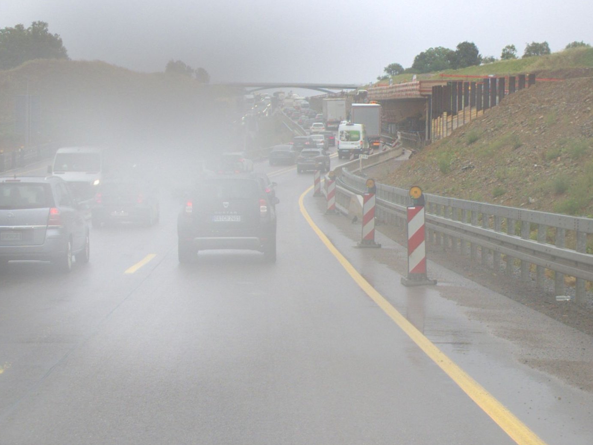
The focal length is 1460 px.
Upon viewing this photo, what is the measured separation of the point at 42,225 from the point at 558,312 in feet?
28.9

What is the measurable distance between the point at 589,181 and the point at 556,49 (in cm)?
1879

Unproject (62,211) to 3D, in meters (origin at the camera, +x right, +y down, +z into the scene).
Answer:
(-3.73, -0.17, 23.28)

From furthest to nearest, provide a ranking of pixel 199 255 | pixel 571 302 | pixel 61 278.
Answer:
pixel 199 255 > pixel 61 278 > pixel 571 302

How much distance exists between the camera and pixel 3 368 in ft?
39.8

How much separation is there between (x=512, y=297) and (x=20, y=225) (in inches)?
304

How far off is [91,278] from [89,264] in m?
0.43

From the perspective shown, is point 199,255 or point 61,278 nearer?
point 61,278

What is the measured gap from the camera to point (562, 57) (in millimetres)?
21684

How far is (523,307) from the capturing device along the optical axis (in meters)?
18.6

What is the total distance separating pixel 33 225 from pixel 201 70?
4.60 metres

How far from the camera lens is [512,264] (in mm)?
26170

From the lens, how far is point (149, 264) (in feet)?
85.6

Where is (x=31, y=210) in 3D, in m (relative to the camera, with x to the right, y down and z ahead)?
(-4.18, -0.18, 23.08)

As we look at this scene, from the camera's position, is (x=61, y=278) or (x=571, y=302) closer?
(x=571, y=302)

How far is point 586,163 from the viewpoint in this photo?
46.8 meters

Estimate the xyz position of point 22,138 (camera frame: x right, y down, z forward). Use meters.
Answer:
(-4.32, -1.32, 23.06)

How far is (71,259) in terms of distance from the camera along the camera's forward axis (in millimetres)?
23341

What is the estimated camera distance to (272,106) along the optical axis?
1020 inches

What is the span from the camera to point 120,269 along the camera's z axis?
84.1 ft

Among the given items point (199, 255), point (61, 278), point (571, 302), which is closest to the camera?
point (571, 302)

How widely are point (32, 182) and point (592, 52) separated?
29.4 feet
